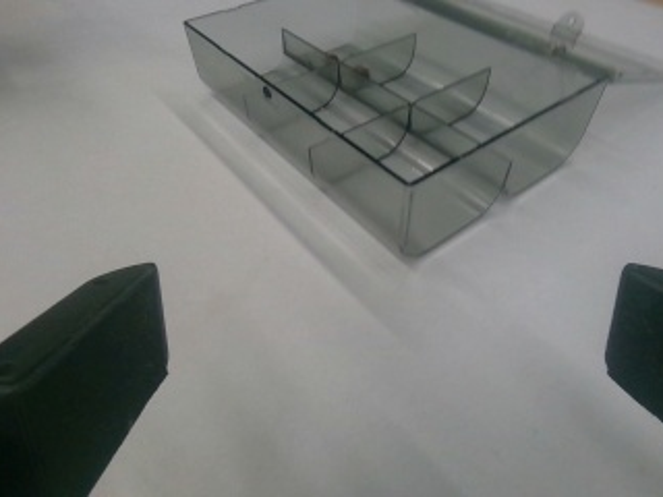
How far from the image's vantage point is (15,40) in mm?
344

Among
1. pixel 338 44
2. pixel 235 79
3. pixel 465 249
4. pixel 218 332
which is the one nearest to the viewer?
pixel 218 332

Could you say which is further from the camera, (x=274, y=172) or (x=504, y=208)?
(x=274, y=172)

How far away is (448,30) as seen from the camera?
25.3 centimetres

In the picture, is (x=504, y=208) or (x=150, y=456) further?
(x=504, y=208)

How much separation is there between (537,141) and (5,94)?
0.317 m

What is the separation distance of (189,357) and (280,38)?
8.56 inches

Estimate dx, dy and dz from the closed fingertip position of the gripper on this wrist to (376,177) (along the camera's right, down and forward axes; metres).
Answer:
(0.006, -0.032, 0.050)

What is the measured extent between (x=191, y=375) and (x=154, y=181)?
113 millimetres

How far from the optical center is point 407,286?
178mm

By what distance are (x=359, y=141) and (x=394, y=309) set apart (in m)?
0.107

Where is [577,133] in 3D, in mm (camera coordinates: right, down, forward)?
(116, -54, 211)

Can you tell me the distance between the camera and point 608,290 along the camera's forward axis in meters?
0.174

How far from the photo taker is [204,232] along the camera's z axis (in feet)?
0.656

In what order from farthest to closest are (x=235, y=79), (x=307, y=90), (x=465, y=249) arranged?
(x=307, y=90)
(x=235, y=79)
(x=465, y=249)

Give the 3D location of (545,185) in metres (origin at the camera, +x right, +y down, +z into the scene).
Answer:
(0.104, -0.031, 0.217)

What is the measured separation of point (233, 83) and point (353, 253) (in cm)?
11.5

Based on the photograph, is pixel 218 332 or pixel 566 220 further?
pixel 566 220

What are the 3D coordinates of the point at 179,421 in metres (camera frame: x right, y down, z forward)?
(-0.048, 0.055, 0.143)

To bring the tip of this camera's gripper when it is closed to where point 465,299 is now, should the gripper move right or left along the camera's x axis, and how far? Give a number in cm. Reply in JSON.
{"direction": "right", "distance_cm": 4.2}

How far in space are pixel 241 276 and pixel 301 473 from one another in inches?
3.13

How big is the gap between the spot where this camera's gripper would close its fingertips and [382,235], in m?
0.077

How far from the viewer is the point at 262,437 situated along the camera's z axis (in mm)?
139

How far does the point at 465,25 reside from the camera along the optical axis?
24.4cm

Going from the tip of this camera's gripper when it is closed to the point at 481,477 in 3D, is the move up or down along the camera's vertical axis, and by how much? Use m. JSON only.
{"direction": "down", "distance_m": 0.060}

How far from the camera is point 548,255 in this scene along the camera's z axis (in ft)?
0.614

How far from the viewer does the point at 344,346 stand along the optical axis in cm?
16.0
